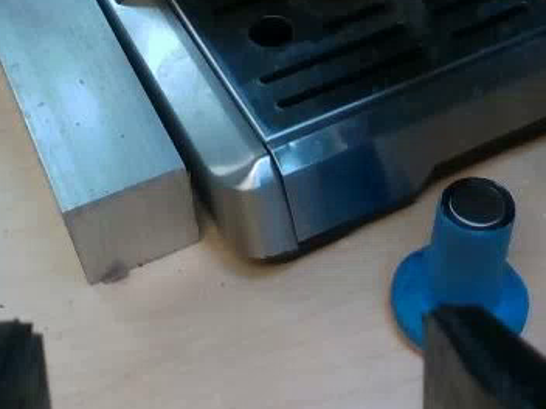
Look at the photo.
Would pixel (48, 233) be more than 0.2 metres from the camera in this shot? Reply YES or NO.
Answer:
YES
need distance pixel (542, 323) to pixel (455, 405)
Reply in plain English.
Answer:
Estimated: 0.276 metres.
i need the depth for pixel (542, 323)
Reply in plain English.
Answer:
Pixel (542, 323) sits about 0.370 metres away.
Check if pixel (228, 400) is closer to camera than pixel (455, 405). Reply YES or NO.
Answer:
NO
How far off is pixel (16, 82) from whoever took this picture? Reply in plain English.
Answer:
Estimated at 0.394 metres.
